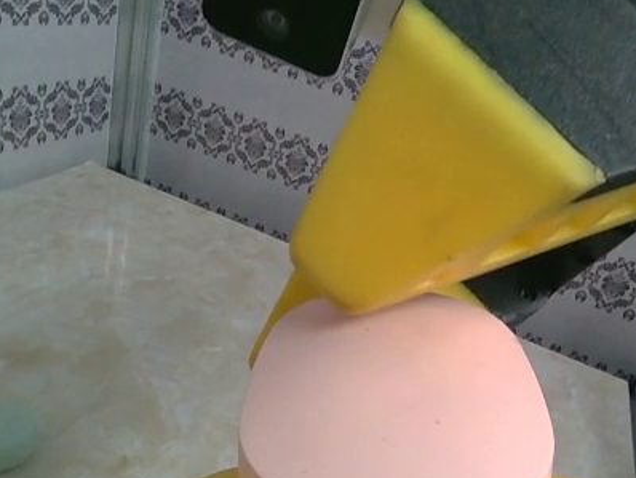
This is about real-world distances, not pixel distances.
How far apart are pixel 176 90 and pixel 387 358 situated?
0.812 metres

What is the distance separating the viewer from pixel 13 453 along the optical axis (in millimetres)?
392

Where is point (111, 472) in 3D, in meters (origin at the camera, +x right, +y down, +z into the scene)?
(-0.133, 0.151, 0.410)

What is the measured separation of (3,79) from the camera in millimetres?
696

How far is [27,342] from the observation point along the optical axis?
0.507 meters

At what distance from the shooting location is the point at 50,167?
2.613 ft

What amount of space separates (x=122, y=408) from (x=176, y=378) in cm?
5.3

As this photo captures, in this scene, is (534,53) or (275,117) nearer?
(534,53)

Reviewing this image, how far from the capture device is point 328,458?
0.238 feet

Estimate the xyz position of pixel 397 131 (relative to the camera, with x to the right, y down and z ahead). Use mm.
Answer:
(10, -14, 81)

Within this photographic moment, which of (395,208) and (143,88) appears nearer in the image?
(395,208)

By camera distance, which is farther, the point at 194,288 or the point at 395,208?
the point at 194,288

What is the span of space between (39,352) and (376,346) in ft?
1.546

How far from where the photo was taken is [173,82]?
0.848m

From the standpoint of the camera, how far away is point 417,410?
0.079 meters

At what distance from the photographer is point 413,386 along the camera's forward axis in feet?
0.272

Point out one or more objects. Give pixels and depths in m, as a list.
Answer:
- pink oval charging case (395, 450): 0.073 m

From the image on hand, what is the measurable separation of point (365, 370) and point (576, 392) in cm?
59.6
